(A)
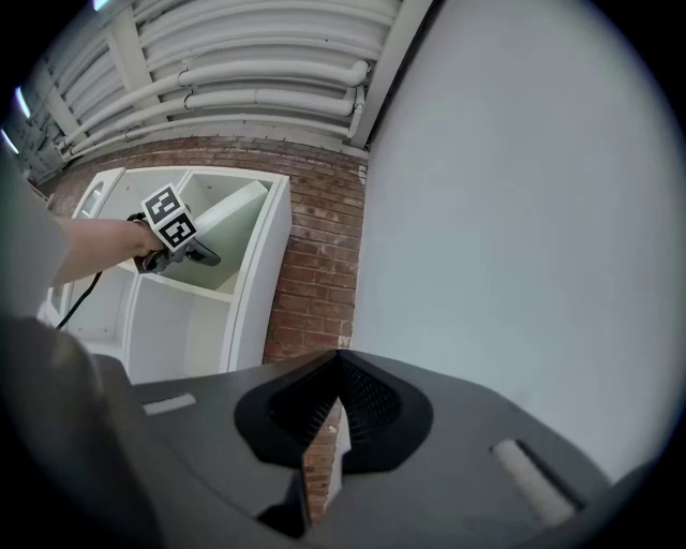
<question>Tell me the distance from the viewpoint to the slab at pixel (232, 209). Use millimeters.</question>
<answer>Roughly 314 mm</answer>
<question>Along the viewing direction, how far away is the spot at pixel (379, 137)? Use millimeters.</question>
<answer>Roughly 733 mm</answer>
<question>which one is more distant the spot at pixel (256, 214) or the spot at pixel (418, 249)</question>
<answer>The spot at pixel (256, 214)</answer>
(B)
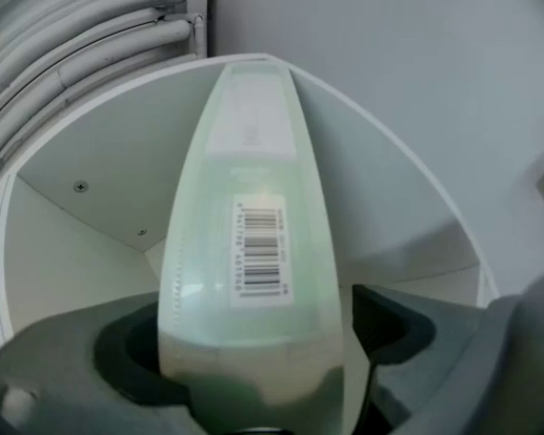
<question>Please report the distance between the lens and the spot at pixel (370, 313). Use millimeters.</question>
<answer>Roughly 74 mm</answer>
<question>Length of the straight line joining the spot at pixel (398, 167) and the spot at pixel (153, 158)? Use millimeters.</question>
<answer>Roughly 235 mm</answer>
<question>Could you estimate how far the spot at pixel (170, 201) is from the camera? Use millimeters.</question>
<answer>Roughly 202 mm</answer>
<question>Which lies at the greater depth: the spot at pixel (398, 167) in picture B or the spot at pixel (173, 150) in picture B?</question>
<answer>The spot at pixel (173, 150) in picture B</answer>
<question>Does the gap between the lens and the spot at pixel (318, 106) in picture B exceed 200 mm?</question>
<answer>No</answer>
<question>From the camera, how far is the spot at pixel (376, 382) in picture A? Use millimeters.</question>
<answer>Roughly 66 mm</answer>
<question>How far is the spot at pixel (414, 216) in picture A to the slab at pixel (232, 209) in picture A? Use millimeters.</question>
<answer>Roughly 427 mm</answer>
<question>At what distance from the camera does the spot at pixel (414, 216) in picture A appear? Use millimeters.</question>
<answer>Roughly 361 mm</answer>
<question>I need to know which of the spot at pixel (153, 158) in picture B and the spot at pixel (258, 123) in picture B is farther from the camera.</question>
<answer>The spot at pixel (153, 158) in picture B</answer>
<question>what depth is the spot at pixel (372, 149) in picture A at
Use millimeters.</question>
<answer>Roughly 827 mm</answer>
